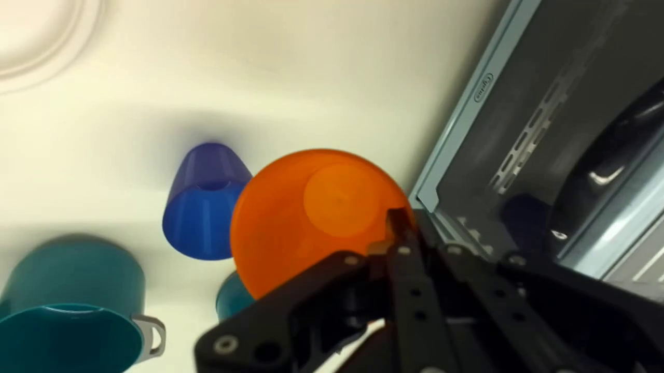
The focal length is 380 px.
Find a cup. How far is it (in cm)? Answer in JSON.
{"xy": [213, 176], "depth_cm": 27.4}
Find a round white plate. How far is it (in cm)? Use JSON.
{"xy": [47, 26], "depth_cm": 25.0}
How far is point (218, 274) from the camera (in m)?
0.433
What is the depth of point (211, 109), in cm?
31.9
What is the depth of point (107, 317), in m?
0.366
